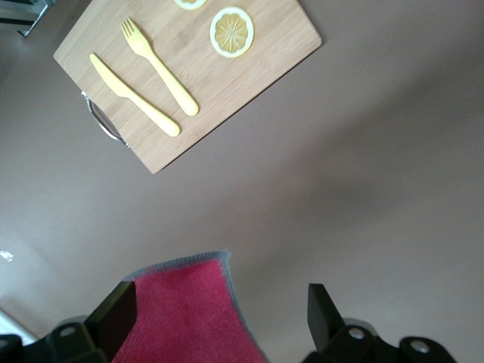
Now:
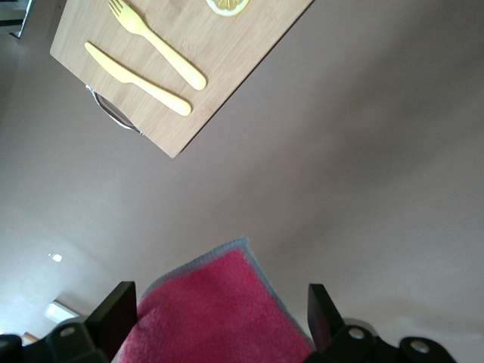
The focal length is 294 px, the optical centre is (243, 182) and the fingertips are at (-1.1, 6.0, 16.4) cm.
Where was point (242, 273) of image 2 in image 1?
[215, 282]
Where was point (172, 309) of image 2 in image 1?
[148, 304]
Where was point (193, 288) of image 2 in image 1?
[170, 287]
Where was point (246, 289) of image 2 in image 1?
[215, 297]
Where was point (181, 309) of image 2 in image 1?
[156, 305]
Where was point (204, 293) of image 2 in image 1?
[178, 294]
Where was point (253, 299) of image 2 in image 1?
[219, 308]
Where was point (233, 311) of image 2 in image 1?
[199, 316]
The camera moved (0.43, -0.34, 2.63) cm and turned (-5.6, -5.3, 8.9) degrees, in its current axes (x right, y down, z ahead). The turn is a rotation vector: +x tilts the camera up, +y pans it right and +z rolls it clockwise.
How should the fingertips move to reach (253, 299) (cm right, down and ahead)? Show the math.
Same point in image 1: (219, 308)
Lens distortion: small
Without the rotation = (219, 308) rotated by (5.6, 5.3, -8.9) degrees = (263, 275)
Shift in y = 275 - 299 = -24 px
Pixels from centre = 275 - 182 = 93 px
Depth = (focal length * move down - pixels from centre * move ahead) / shift = (294 * (-0.34) - 93 * 2.63) / (-24) = (-99.96 - 244.59) / (-24) = -344.55 / (-24) = 14.4 cm
Right of the camera = (x - centre x) * depth / focal length = (253 - 243) * 14.4 / 294 = 0.5 cm
Down from the camera = (y - centre y) * depth / focal length = (299 - 182) * 14.4 / 294 = 5.7 cm
Offset = (right, down, depth) - fingertips = (0.5, 5.7, 14.4) - (-1.1, 6.0, 16.4) = (1.6, -0.3, -2.0) cm
If I closed now, would that point be between the fingertips? yes
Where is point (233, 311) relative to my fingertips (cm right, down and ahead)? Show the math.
Same point in image 1: (199, 316)
Lens distortion: small
Without the rotation = (199, 316) rotated by (5.6, 5.3, -8.9) degrees = (246, 285)
Shift in y = 285 - 311 = -26 px
Pixels from centre = 285 - 182 = 103 px
Depth = (focal length * move down - pixels from centre * move ahead) / shift = (294 * (-0.34) - 103 * 2.63) / (-26) = (-99.96 - 270.89) / (-26) = -370.85 / (-26) = 14.3 cm
Right of the camera = (x - centre x) * depth / focal length = (233 - 243) * 14.3 / 294 = -0.5 cm
Down from the camera = (y - centre y) * depth / focal length = (311 - 182) * 14.3 / 294 = 6.3 cm
Offset = (right, down, depth) - fingertips = (-0.5, 6.3, 14.3) - (-1.1, 6.0, 16.4) = (0.6, 0.3, -2.1) cm
If I closed now, would that point be between the fingertips? yes
